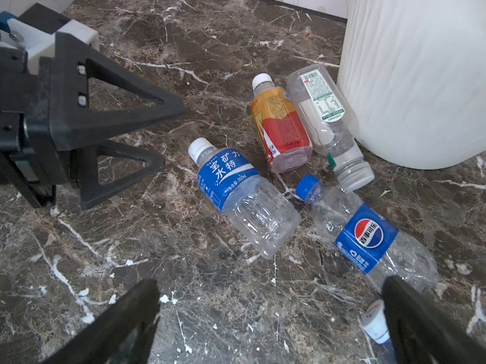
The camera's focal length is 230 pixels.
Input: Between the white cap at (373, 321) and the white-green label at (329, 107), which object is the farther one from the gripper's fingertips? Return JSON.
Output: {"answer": "white-green label"}
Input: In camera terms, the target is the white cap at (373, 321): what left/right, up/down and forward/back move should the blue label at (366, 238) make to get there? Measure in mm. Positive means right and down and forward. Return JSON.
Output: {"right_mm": 2, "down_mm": 69, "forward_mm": -12}
